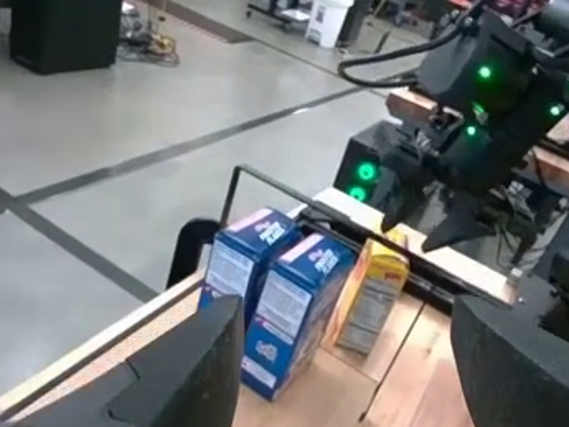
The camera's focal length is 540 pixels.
sideways offset of the box near [258, 238] from fingertips (centimeters; positive means right): -5
the blue carton near [309, 271] lateral displacement (centimeters; count right as positive): -1
the box near [258, 238] distance along gripper axis (centimeters): 28
